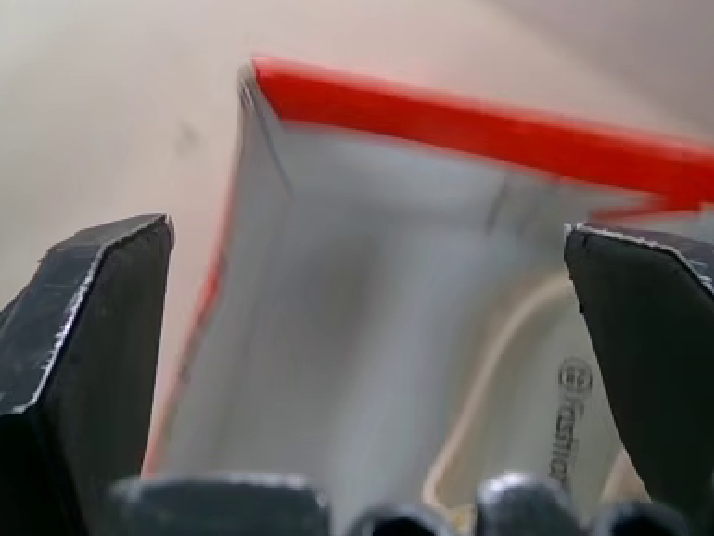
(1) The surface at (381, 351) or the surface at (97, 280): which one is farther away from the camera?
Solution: The surface at (381, 351)
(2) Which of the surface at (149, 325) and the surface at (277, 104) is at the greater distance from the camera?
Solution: The surface at (277, 104)
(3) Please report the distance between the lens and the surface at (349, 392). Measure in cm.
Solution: 21.3cm
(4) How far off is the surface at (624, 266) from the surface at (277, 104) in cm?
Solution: 9.7cm
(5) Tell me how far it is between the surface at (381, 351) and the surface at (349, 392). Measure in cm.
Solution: 1.5cm
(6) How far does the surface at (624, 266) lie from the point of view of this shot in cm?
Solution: 9.0cm
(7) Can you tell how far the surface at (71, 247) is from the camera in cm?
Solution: 7.8cm
